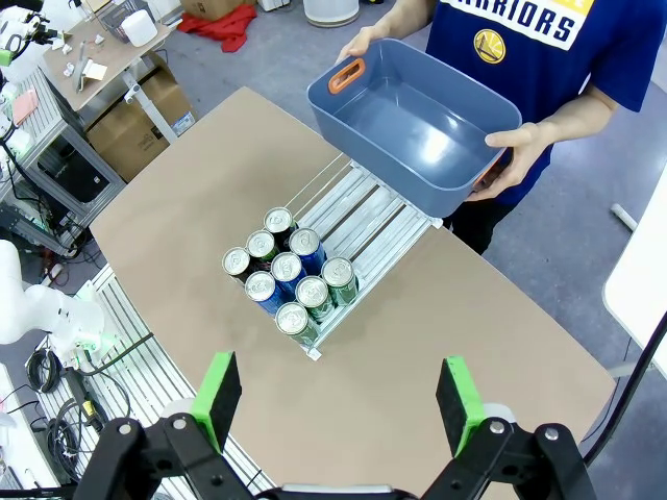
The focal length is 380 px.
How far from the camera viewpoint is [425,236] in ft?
2.466

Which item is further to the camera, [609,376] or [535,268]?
[535,268]

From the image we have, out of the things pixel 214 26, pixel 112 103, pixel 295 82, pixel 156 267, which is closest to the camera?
pixel 156 267

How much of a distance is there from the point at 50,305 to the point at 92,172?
4.639 feet

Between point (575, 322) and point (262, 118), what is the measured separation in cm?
153.9

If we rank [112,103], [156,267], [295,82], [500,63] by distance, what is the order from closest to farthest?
[500,63] < [156,267] < [112,103] < [295,82]

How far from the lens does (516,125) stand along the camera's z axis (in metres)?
0.478

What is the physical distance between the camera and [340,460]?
620 millimetres

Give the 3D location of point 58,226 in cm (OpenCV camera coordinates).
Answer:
(-153.2, -18.9, 172.7)

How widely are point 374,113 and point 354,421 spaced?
543 millimetres

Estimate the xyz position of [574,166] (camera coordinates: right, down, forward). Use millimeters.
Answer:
(1318, -512, 1722)

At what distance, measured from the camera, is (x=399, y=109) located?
23.83 inches

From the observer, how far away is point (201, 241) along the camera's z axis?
2.691 feet

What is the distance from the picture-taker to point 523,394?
24.27 inches

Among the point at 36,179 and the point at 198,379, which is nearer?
the point at 198,379

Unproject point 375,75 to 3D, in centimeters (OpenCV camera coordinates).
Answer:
(7.6, -32.3, 60.8)

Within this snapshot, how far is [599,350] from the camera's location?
139.6cm

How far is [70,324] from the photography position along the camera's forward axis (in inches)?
31.12

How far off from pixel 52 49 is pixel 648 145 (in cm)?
381.1

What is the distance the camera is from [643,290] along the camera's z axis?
65.2cm

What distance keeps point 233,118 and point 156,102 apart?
3.677 ft

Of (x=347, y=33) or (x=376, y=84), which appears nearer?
(x=376, y=84)

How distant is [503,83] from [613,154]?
1796mm
